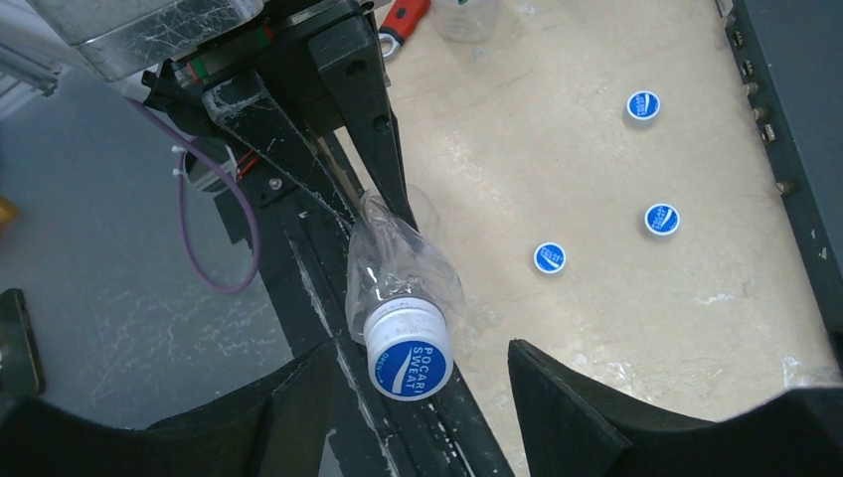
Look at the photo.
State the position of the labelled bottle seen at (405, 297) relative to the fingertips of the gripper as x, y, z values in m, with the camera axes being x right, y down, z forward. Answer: (-0.007, -0.016, 0.016)
